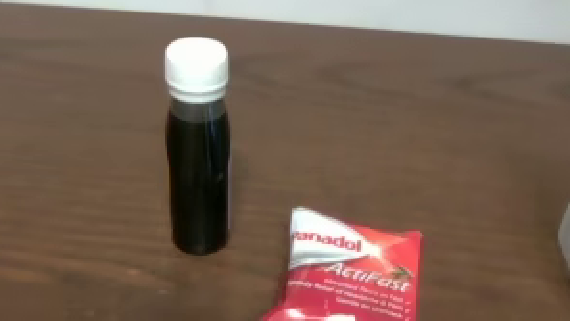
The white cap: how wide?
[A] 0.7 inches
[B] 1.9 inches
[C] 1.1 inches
[C]
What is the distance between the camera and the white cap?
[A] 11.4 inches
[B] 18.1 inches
[A]
